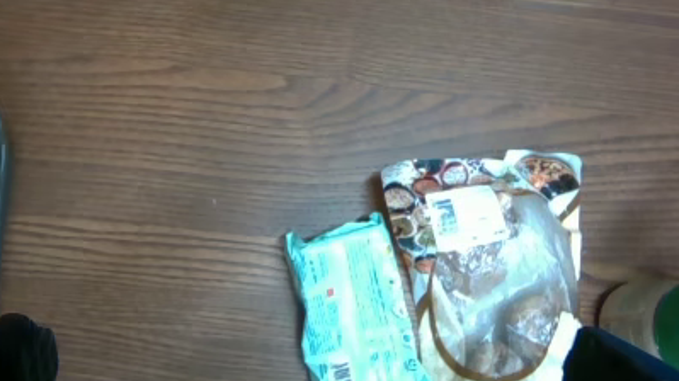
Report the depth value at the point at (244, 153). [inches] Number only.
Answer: 15.9
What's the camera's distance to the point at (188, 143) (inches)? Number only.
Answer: 15.7
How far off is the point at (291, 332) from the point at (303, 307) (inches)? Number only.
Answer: 1.1
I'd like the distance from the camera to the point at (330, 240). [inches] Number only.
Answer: 14.6
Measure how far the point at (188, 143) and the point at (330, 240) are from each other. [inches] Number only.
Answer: 5.0
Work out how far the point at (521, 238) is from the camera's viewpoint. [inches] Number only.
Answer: 15.2
